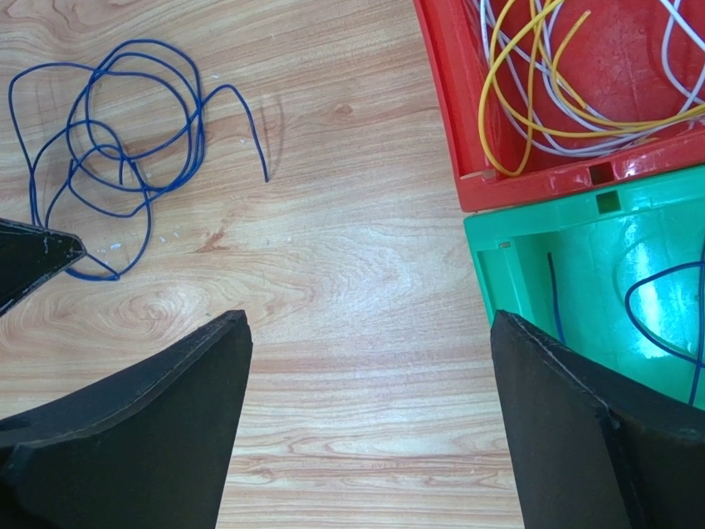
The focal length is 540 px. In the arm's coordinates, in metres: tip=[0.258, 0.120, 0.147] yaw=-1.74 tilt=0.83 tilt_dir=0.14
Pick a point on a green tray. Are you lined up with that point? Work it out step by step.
Green tray: at (507, 263)
Going straight down, the gripper lands at: (454, 268)
Offset right in the image ≈ 0.031 m
Offset up in the image ≈ 0.008 m
Image right, in the arm's axes = (cos(yaw), sin(yaw)) = (cos(-1.74), sin(-1.74)) = (-0.168, -0.986)
Image up, in the arm's axes = (-sin(yaw), cos(yaw)) = (0.986, -0.168)
Move = offset right × image right + offset up × image up = 0.031 × (-0.168, -0.986) + 0.008 × (0.986, -0.168) = (0.003, -0.032) m
Target = tip + move = (0.258, 0.120) + (0.003, -0.032) = (0.261, 0.088) m
Distance to move = √(0.003² + (-0.032)²) = 0.032 m
Lined up (within 0.02 m)? 0.032 ≥ 0.02, so no
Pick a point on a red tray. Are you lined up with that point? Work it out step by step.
Red tray: at (445, 101)
Going straight down, the gripper lands at: (454, 268)
Offset right in the image ≈ 0.002 m
Offset up in the image ≈ 0.076 m
Image right, in the arm's axes = (cos(yaw), sin(yaw)) = (cos(-1.74), sin(-1.74)) = (-0.168, -0.986)
Image up, in the arm's axes = (-sin(yaw), cos(yaw)) = (0.986, -0.168)
Move = offset right × image right + offset up × image up = 0.002 × (-0.168, -0.986) + 0.076 × (0.986, -0.168) = (0.075, -0.015) m
Target = tip + move = (0.258, 0.120) + (0.075, -0.015) = (0.333, 0.105) m
Distance to move = √(0.075² + (-0.015)²) = 0.076 m
Lined up (within 0.02 m)? 0.076 ≥ 0.02, so no
